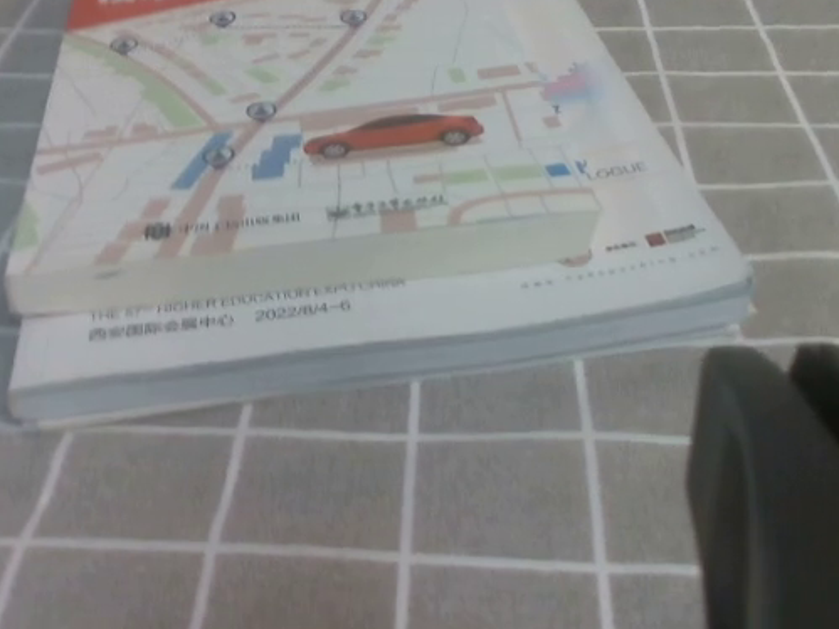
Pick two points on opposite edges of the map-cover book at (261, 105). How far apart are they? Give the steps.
True size ≈ 20.1 cm
Endpoints: (43, 126), (594, 75)
Size in pixels = √((594 − 43)² + (126 − 75)²) = 553 px
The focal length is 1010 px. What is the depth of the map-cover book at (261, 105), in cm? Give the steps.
Distance = focal length × true size ÷ size in pixels = 1010 × 20.1 ÷ 553 = 36.7 cm
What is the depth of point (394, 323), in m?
0.293
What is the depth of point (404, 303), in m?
0.299
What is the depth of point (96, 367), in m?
0.282
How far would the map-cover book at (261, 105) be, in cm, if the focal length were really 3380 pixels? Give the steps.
Distance = focal length × true size ÷ size in pixels = 3380 × 20.1 ÷ 553 = 122.9 cm
